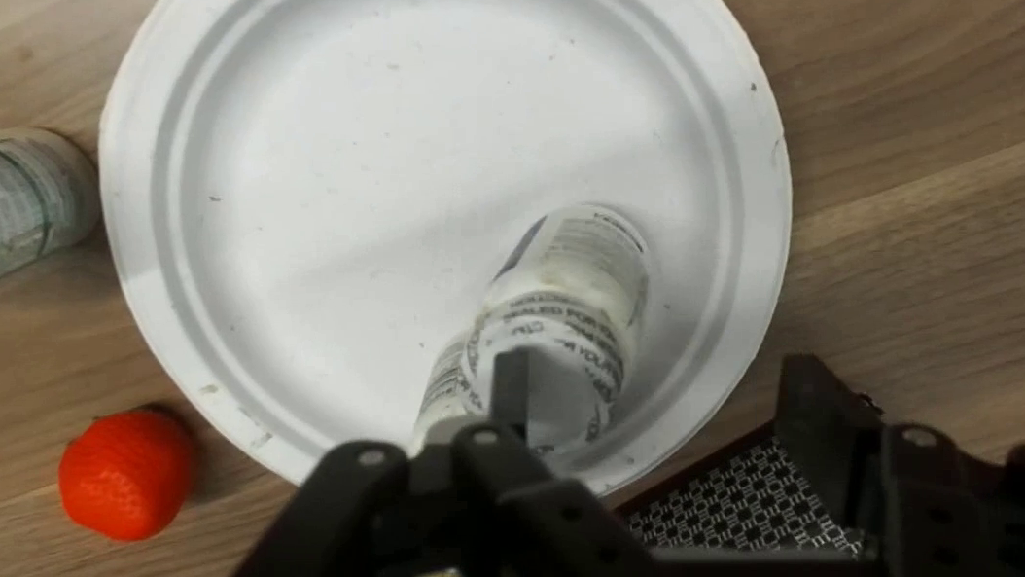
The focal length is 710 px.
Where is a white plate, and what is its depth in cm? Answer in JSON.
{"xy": [382, 94], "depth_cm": 22.9}
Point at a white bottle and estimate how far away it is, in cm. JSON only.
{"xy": [568, 292], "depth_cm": 16.8}
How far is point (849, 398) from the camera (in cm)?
13.8
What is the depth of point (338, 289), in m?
0.256
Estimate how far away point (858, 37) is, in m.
0.220
